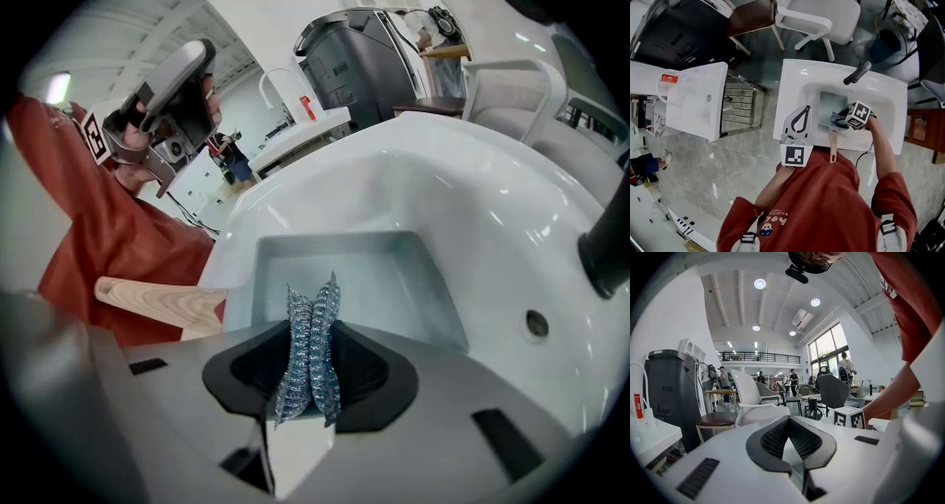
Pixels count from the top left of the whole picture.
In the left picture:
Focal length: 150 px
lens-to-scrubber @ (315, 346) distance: 0.089 m
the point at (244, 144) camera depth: 2.681 m
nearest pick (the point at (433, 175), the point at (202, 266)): the point at (433, 175)
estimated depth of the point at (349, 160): 0.202 m
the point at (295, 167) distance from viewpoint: 0.261 m
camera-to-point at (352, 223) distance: 0.240 m
